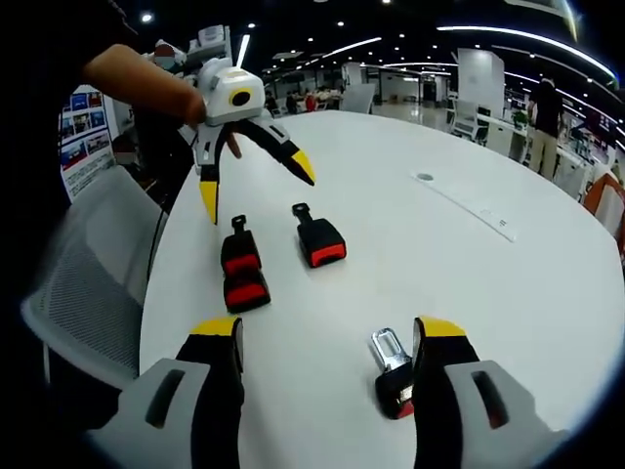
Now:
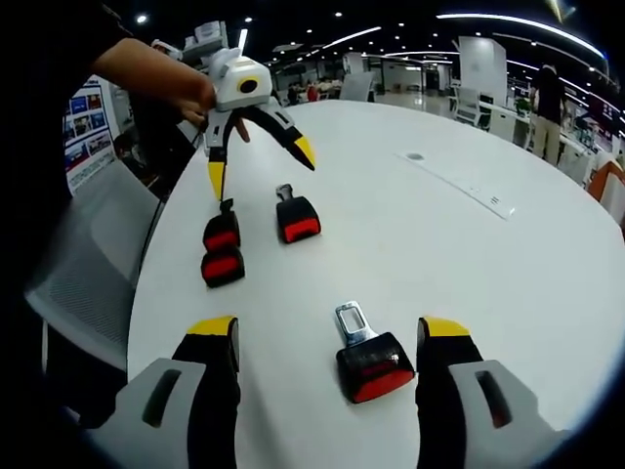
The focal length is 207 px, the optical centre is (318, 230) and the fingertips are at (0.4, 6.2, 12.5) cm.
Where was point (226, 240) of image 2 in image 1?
[246, 264]
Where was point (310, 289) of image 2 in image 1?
[341, 316]
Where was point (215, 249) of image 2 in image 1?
[235, 273]
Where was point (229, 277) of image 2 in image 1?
[253, 303]
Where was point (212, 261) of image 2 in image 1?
[235, 287]
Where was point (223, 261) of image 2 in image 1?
[247, 287]
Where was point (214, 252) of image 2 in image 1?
[234, 276]
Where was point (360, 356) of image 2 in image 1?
[402, 381]
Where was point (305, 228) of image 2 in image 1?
[331, 253]
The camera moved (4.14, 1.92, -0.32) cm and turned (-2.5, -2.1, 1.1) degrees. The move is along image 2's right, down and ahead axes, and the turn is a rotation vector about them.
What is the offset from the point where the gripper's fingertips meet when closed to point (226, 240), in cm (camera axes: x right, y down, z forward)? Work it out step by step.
Match in image 1: (246, 264)
Lens distortion: too large to triangulate
Estimated depth ≈ 25.1 cm
Right of the camera ≈ -12.1 cm
Down from the camera ≈ 1.4 cm
Offset = (right, down, depth) − fingertips = (-12.1, 1.4, 25.1) − (0.4, 6.2, 12.5) = (-12.5, -4.8, 12.6) cm
Is that point where the fingertips would close? no
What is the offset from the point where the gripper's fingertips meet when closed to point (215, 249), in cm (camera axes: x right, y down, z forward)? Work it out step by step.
Match in image 1: (235, 273)
Lens distortion: too large to triangulate
Estimated depth ≈ 23.8 cm
Right of the camera ≈ -13.1 cm
Down from the camera ≈ 2.4 cm
Offset = (right, down, depth) − fingertips = (-13.1, 2.4, 23.8) − (0.4, 6.2, 12.5) = (-13.5, -3.8, 11.3) cm
Is that point where the fingertips would close? no
